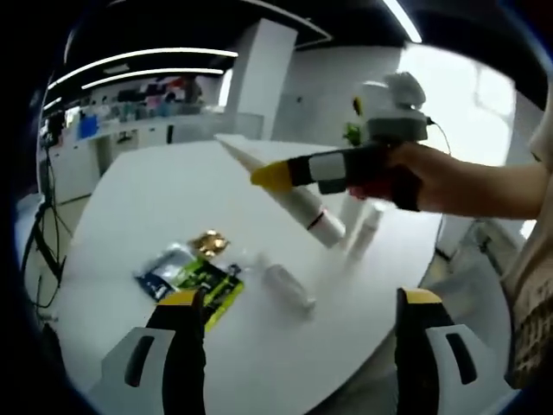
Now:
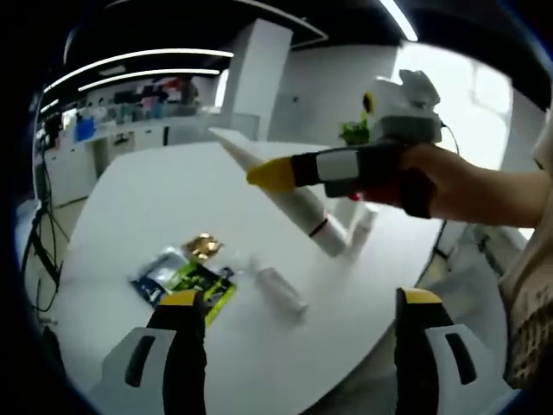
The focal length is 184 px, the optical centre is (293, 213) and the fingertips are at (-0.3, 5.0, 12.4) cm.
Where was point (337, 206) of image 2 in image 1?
[343, 205]
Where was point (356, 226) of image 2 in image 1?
[362, 224]
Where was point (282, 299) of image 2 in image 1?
[290, 295]
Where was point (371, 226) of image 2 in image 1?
[377, 225]
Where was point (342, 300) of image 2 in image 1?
[347, 299]
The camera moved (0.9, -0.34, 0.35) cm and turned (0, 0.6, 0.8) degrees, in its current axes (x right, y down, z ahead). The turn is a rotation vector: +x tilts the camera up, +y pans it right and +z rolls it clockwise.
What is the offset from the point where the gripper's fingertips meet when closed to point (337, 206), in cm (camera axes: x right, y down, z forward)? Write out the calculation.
In image 1: (343, 205)
Lens distortion: small
Without the rotation = (343, 205) rotated by (0, -0.6, -0.8) degrees = (341, 204)
Disparity in x = 341 - 337 = 4 px, too small to triangulate
Estimated depth ≈ 34.5 cm
Right of the camera = (x - centre x) · depth / focal length = (337 - 293) · 34.5 / 184 = 8.2 cm
Down from the camera = (y - centre y) · depth / focal length = (206 - 213) · 34.5 / 184 = -1.3 cm
Offset = (right, down, depth) - fingertips = (8.2, -1.3, 34.5) - (-0.3, 5.0, 12.4) = (8.5, -6.3, 22.1) cm
Between the fingers? no
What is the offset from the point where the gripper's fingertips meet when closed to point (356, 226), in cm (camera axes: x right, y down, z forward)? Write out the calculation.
In image 1: (362, 224)
Lens distortion: small
Without the rotation = (362, 224) rotated by (0, -0.6, -0.8) degrees = (360, 223)
Disparity in x = 360 - 356 = 4 px, too small to triangulate
Estimated depth ≈ 32.3 cm
Right of the camera ≈ 11.5 cm
Down from the camera ≈ 2.4 cm
Offset = (right, down, depth) - fingertips = (11.5, 2.4, 32.3) - (-0.3, 5.0, 12.4) = (11.8, -2.6, 19.9) cm
Between the fingers? no
